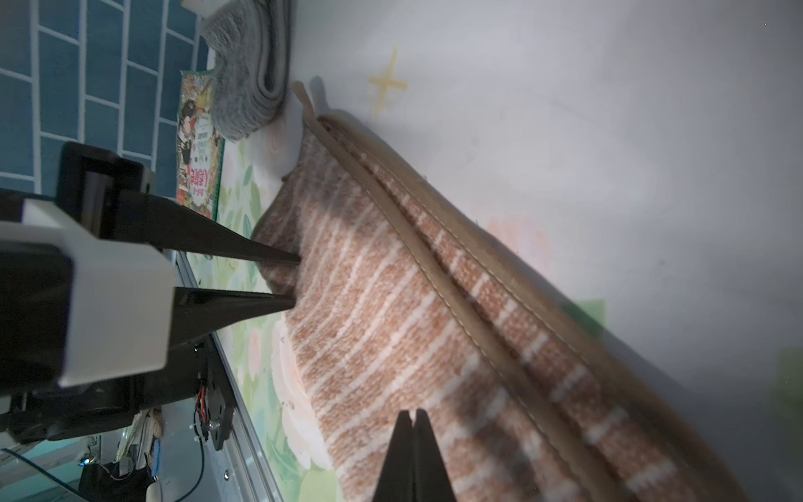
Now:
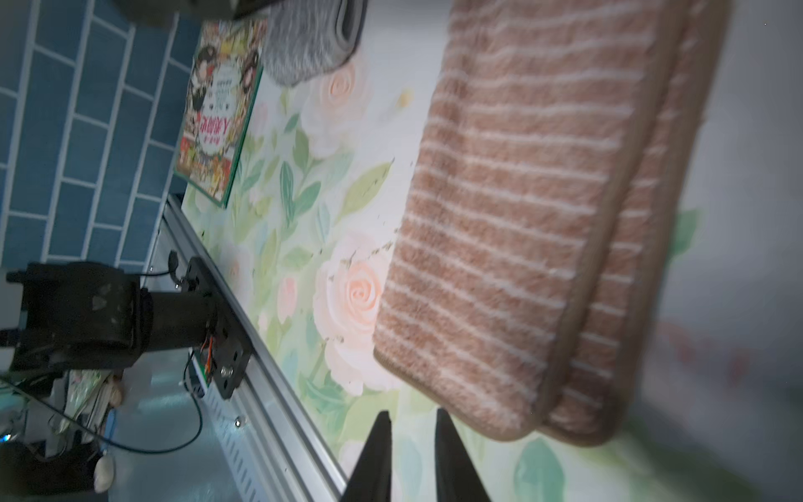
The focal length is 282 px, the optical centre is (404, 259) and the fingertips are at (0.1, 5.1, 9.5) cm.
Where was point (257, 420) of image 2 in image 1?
[242, 476]
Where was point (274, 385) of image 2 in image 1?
[251, 441]
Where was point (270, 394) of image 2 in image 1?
[249, 451]
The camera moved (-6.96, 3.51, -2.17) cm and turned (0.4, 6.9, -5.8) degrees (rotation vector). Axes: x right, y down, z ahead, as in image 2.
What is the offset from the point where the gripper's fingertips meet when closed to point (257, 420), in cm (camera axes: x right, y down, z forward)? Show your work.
Same point in image 1: (242, 476)
Lens distortion: small
Without the rotation = (242, 476) rotated by (-0.4, -6.9, 5.8) degrees = (168, 478)
Shift in x = 168 − 257 = -89 px
Pixels from centre = 168 − 404 = -236 px
Depth = (focal length × move right − pixels from centre × move ahead) ÷ shift = (282 × (-6.96) − (-236) × (-2.17)) ÷ (-89) = (-1962.72 − 512.12) ÷ (-89) = -2474.84 ÷ (-89) = 27.8 cm
Right of the camera ≈ -14.5 cm
Down from the camera ≈ 14.9 cm
From the fingertips = (right, down, depth) − fingertips = (-14.5, 14.9, 27.8) − (0.1, 5.1, 9.5) = (-14.6, 9.8, 18.3) cm
Between the fingers? no
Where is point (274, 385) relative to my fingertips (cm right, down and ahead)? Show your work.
Same point in image 1: (251, 441)
Lens distortion: small
Without the rotation = (251, 441) rotated by (-0.4, -6.9, 5.8) degrees = (183, 439)
Shift in x = 183 − 274 = -91 px
Pixels from centre = 183 − 404 = -221 px
Depth = (focal length × move right − pixels from centre × move ahead) ÷ shift = (282 × (-6.96) − (-221) × (-2.17)) ÷ (-91) = (-1962.72 − 479.57) ÷ (-91) = -2442.29 ÷ (-91) = 26.8 cm
Right of the camera ≈ -12.4 cm
Down from the camera ≈ 11.2 cm
From the fingertips = (right, down, depth) − fingertips = (-12.4, 11.2, 26.8) − (0.1, 5.1, 9.5) = (-12.5, 6.1, 17.3) cm
Between the fingers? no
